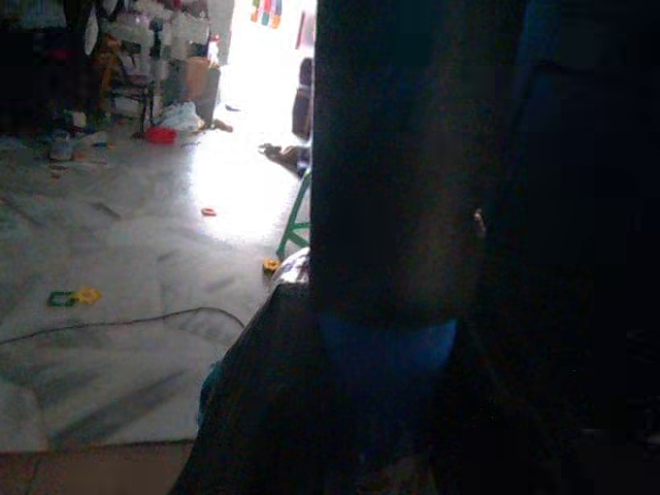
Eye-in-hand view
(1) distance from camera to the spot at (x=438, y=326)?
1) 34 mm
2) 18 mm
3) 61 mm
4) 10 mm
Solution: 3
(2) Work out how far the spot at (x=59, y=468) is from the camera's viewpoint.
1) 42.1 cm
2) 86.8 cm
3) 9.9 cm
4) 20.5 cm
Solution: 2
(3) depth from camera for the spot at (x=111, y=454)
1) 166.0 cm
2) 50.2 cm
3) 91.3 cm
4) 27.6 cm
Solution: 3
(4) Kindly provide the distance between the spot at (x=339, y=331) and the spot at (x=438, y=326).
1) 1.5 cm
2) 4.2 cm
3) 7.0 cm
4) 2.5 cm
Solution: 1
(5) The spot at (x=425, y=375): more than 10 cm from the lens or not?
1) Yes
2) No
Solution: 2
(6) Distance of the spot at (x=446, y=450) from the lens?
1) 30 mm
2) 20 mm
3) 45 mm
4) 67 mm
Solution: 4
